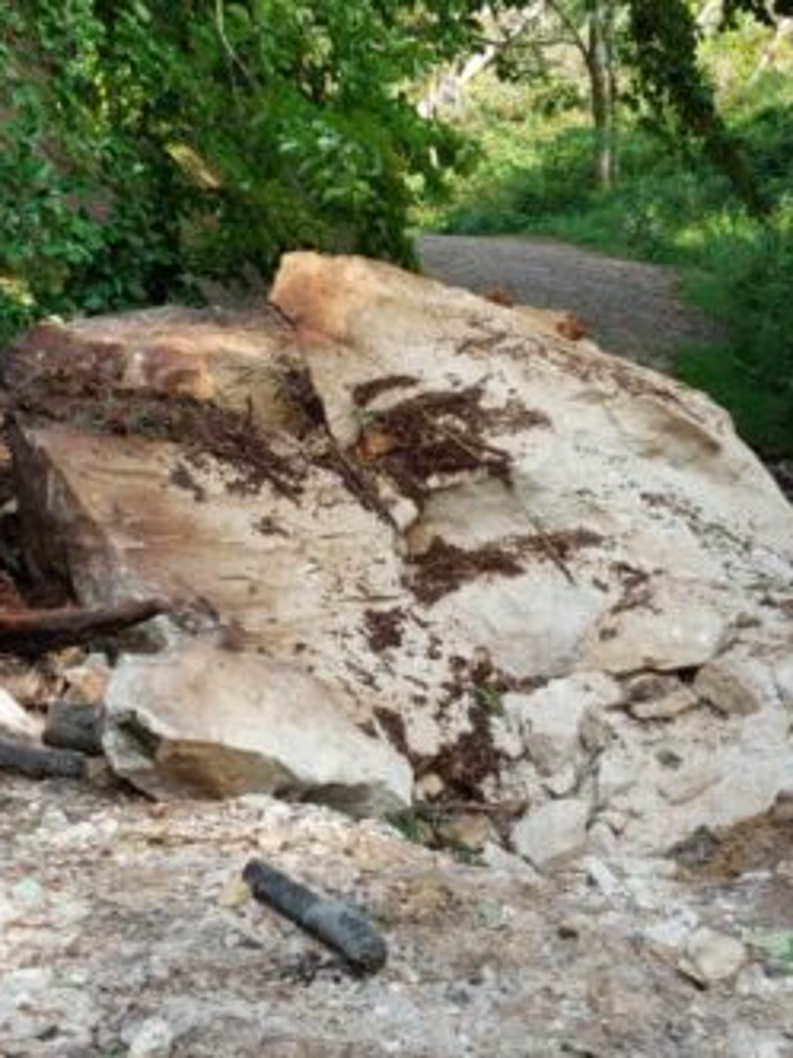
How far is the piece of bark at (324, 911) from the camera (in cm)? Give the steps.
Opposite edges: (247, 861), (386, 966)
True size ~ 31.4 cm
Size in the image = sqrt((386 - 247)**2 + (966 - 861)**2) = 174 px
Focal length ~ 2000 px
Depth = focal length * true size / size in the image = 2000 * 31.4 / 174 = 360.9 cm
